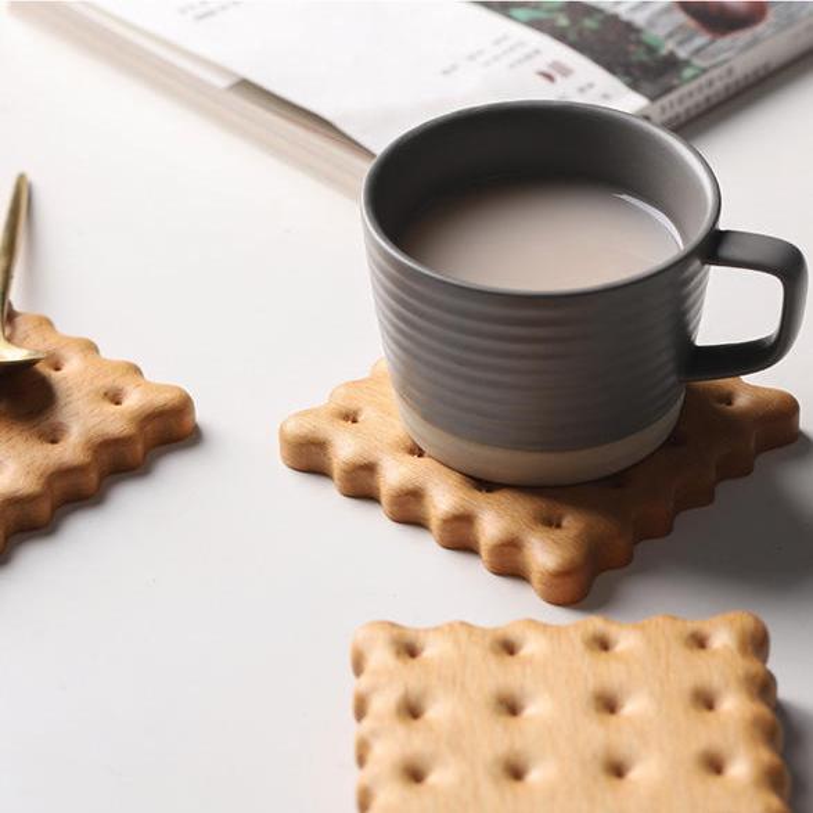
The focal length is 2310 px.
Q1. What distance is there between the mug handle at [790, 315] and the coaster under the mug at [538, 515], in inches?
A1. Around 3.2 inches.

Q2. What distance is there between the spot at pixel [661, 474] and the gray ceramic mug at [558, 342], in inches?
A2. Around 2.4 inches.

Q3. What distance is there between the spot at pixel [798, 683] and the spot at pixel [384, 486], in inches?
A3. Around 4.7 inches.

Q4. From the camera's point of view, is the mug handle at [790, 315] or the spot at pixel [337, 310] farther away?
A4. the spot at pixel [337, 310]

Q5. Range to the gray ceramic mug at [558, 342], in inches?
A5. Roughly 22.2 inches.

